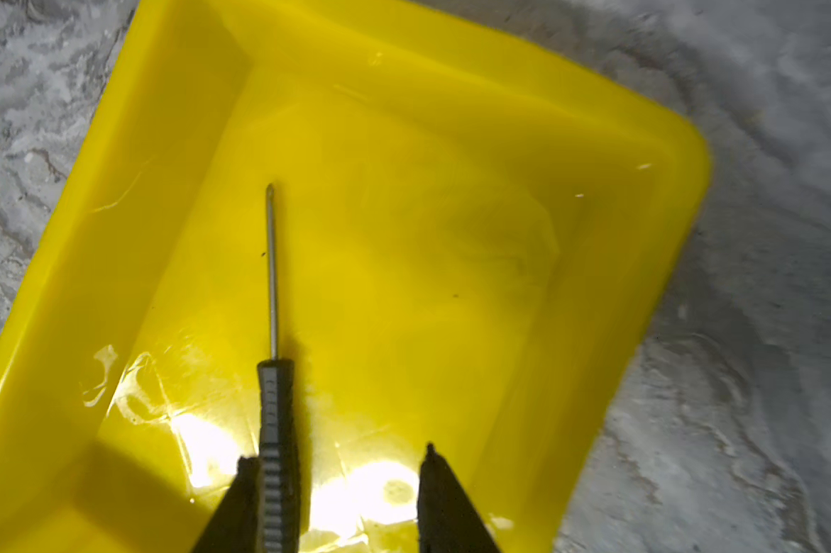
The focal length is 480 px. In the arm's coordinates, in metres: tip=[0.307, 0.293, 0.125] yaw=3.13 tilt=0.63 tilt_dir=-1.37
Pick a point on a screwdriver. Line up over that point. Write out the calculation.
Screwdriver: at (279, 459)
Spot straight below the gripper: (396, 384)
Offset right in the picture ≈ -0.046 m
Offset up in the picture ≈ -0.027 m
Picture right, in the arm's axes = (cos(yaw), sin(yaw)) = (cos(3.13), sin(3.13)) = (-1.000, 0.012)
Picture up, in the arm's axes = (-sin(yaw), cos(yaw)) = (-0.012, -1.000)
Move = offset right * picture right + offset up * picture up = -0.046 * (-1.000, 0.012) + (-0.027) * (-0.012, -1.000) = (0.046, 0.026) m
Target = tip + move = (0.307, 0.293) + (0.046, 0.026) = (0.353, 0.319) m
Length of the move = sqrt(0.046^2 + 0.026^2) = 0.053 m
Already lined up (within 0.02 m)? 0.053 >= 0.02, so no
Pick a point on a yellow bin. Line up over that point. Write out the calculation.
Yellow bin: at (492, 191)
Spot straight below the gripper: (396, 384)
Offset right in the picture ≈ 0.044 m
Offset up in the picture ≈ 0.080 m
Picture right, in the arm's axes = (cos(yaw), sin(yaw)) = (cos(3.13), sin(3.13)) = (-1.000, 0.012)
Picture up, in the arm's axes = (-sin(yaw), cos(yaw)) = (-0.012, -1.000)
Move = offset right * picture right + offset up * picture up = 0.044 * (-1.000, 0.012) + 0.080 * (-0.012, -1.000) = (-0.045, -0.079) m
Target = tip + move = (0.307, 0.293) + (-0.045, -0.079) = (0.262, 0.214) m
Length of the move = sqrt((-0.045)^2 + (-0.079)^2) = 0.091 m
Already lined up (within 0.02 m)? 0.091 >= 0.02, so no
